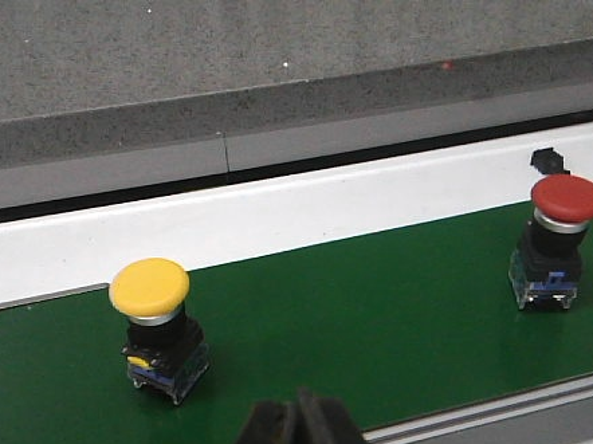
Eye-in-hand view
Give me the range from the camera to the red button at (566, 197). Roughly 35.0 centimetres from the viewpoint.
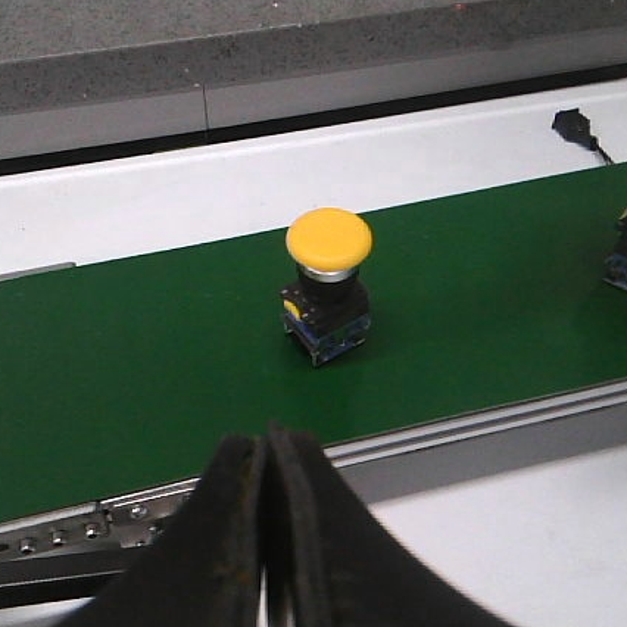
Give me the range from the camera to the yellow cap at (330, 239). Roughly 31.3 centimetres from the viewpoint.
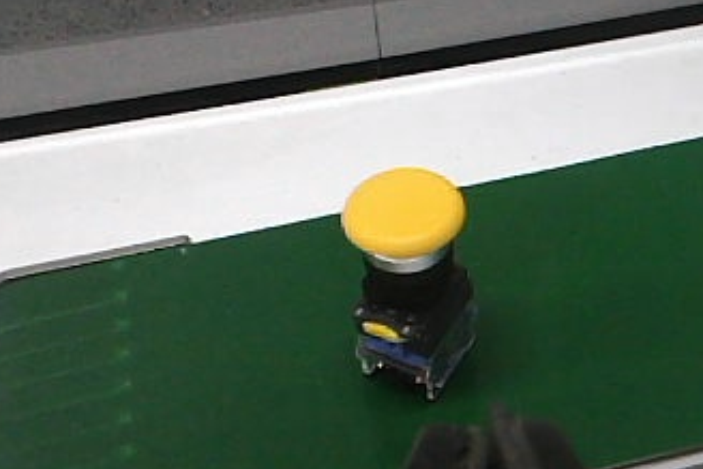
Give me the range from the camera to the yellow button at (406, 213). Roughly 32.1 centimetres from the viewpoint.
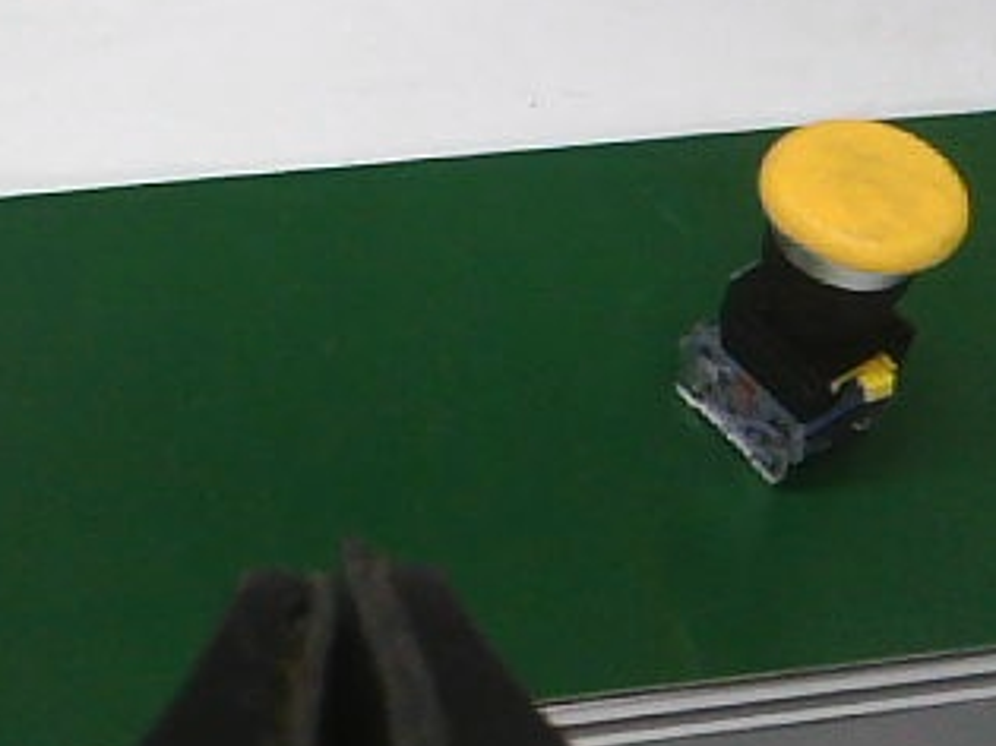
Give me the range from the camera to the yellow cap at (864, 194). Roughly 28.7 centimetres from the viewpoint.
